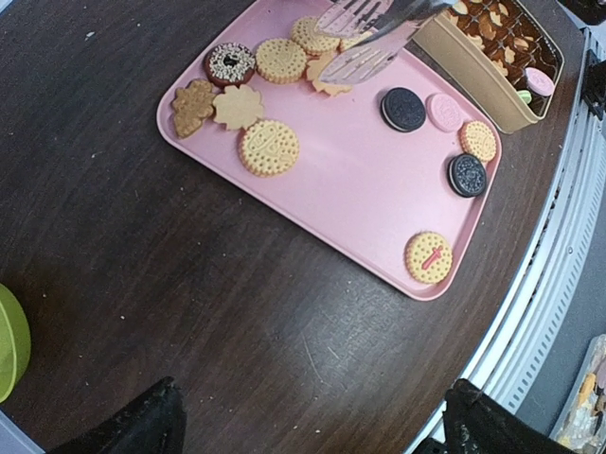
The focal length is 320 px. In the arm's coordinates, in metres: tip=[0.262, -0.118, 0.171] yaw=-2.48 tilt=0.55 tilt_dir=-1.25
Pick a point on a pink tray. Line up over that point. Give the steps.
Pink tray: at (366, 186)
Where the gripper would land: (273, 319)
Error right in the image ≈ 0.081 m
Error up in the image ≈ 0.114 m
Image right, in the arm's axes = (cos(yaw), sin(yaw)) = (cos(-2.48), sin(-2.48)) = (-0.789, -0.614)
Image up, in the arm's axes = (-sin(yaw), cos(yaw)) = (0.614, -0.789)
Move = error right × image right + error up × image up = 0.081 × (-0.789, -0.614) + 0.114 × (0.614, -0.789) = (0.006, -0.140) m
Target = tip + move = (0.262, -0.118) + (0.006, -0.140) = (0.268, -0.258) m
Distance to move = √(0.006² + (-0.140)²) = 0.140 m
Lined up before the move (within 0.02 m)? 0.140 ≥ 0.02, so no
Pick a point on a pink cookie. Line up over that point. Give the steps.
Pink cookie: at (442, 108)
Where the gripper would land: (273, 319)
Error right in the image ≈ 0.170 m
Error up in the image ≈ 0.207 m
Image right, in the arm's axes = (cos(yaw), sin(yaw)) = (cos(-2.48), sin(-2.48)) = (-0.789, -0.614)
Image up, in the arm's axes = (-sin(yaw), cos(yaw)) = (0.614, -0.789)
Move = error right × image right + error up × image up = 0.170 × (-0.789, -0.614) + 0.207 × (0.614, -0.789) = (-0.007, -0.268) m
Target = tip + move = (0.262, -0.118) + (-0.007, -0.268) = (0.255, -0.386) m
Distance to move = √((-0.007)² + (-0.268)²) = 0.268 m
Lined up before the move (within 0.02 m)? 0.268 ≥ 0.02, so no
